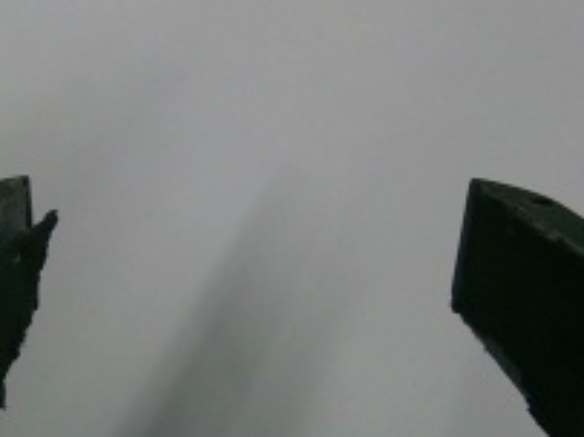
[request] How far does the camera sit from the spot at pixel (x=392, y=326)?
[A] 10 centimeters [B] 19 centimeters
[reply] [B]
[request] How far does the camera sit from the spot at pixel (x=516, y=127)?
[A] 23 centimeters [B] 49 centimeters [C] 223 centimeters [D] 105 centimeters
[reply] [A]
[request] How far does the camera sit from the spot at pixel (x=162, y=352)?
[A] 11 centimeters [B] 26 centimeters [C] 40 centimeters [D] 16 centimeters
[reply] [D]
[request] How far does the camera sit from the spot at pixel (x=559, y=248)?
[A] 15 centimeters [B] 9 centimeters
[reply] [B]
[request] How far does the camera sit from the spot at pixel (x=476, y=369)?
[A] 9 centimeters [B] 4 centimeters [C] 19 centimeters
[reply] [C]
